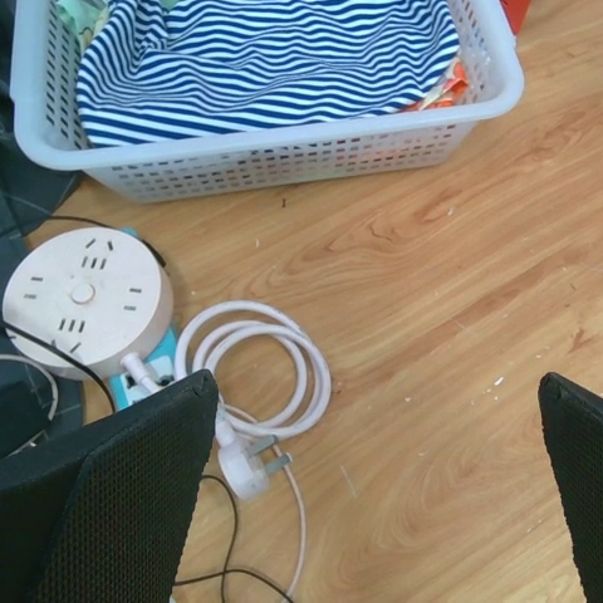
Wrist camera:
Of the round beige socket located at 86,299 and the loose plug located at 245,464, how many sit further left in the photo than the loose plug located at 245,464: one or none?
Options: none | one
=> one
To slide the loose plug located at 245,464 until it touches the round beige socket located at 86,299, which way, left or right, must the loose plug located at 245,464 be pushed as seen in the image?
Options: right | left
=> left
Which of the loose plug located at 245,464 or the round beige socket located at 86,299 leaves more empty space between itself and the top of the image?
Options: the round beige socket | the loose plug
=> the loose plug
